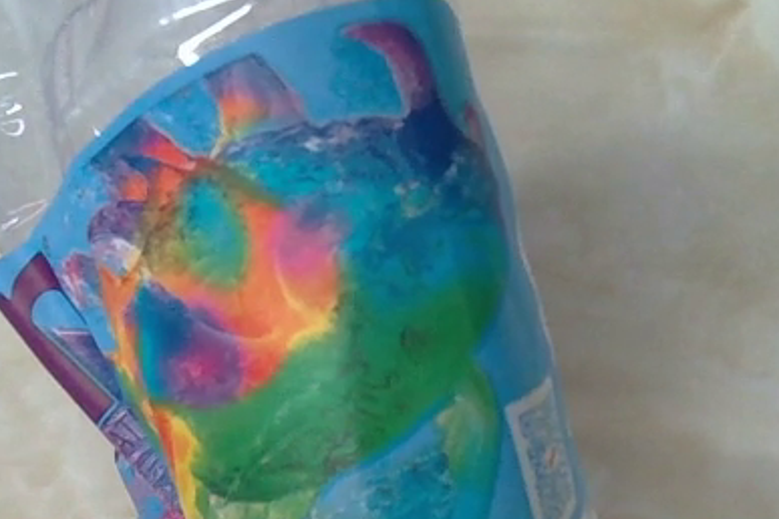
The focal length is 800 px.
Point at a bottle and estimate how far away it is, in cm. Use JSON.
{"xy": [284, 212], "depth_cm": 6.1}
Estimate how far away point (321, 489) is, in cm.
6.4
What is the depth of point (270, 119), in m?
0.061
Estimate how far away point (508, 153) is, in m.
0.151
